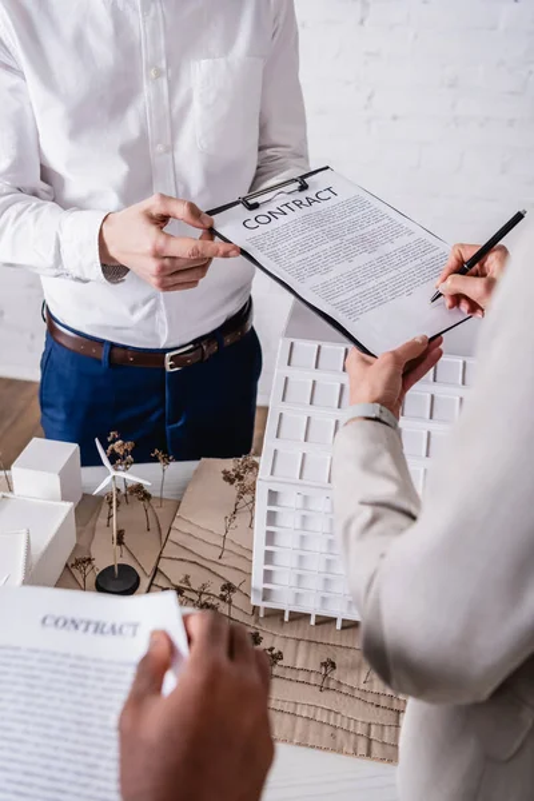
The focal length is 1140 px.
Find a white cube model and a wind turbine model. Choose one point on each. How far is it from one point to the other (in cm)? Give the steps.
White cube model: pixel (310, 455), depth ≈ 130.6 cm
Wind turbine model: pixel (116, 572), depth ≈ 139.7 cm
Difference in the image plane ≈ 27.5 cm
Depth difference = 139.7 - 130.6 = 9.1 cm
Distance = √(difference in the image plane² + depth difference²) = √(27.5² + 9.1²) = 29.0 cm
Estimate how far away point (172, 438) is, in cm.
184.9
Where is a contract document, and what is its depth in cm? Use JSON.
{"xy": [345, 258], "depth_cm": 136.6}
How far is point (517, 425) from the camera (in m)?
0.871
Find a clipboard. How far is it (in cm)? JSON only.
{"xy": [301, 187], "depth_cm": 150.0}
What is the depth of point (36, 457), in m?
1.467
